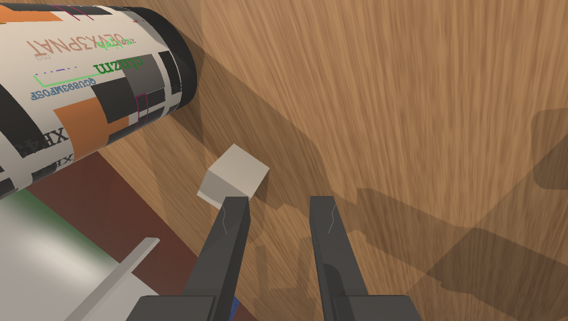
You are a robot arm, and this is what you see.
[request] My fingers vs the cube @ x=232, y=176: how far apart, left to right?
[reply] 1.3 in left.
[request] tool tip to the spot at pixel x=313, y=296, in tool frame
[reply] 1.6 in right / 8.0 in down / 2.8 in forward.
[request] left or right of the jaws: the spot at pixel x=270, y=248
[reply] Left.
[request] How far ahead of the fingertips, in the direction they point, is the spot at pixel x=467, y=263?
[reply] 0.5 in.
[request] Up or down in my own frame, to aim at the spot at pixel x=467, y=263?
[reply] Down.
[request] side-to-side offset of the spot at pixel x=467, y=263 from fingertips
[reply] 5.5 in right.
